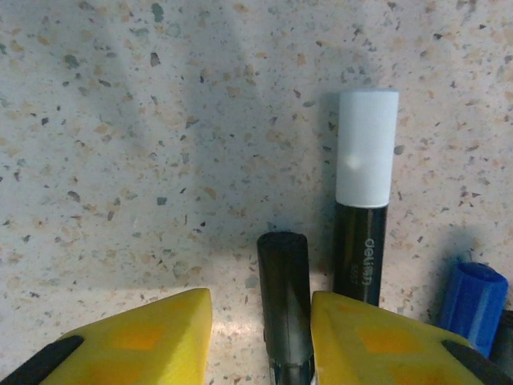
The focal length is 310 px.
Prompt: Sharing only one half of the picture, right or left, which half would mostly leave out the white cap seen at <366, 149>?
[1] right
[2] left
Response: 2

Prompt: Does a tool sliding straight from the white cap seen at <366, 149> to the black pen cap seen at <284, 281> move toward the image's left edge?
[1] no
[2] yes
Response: 2

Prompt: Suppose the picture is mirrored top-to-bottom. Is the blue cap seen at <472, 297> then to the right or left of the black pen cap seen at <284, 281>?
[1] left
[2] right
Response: 2

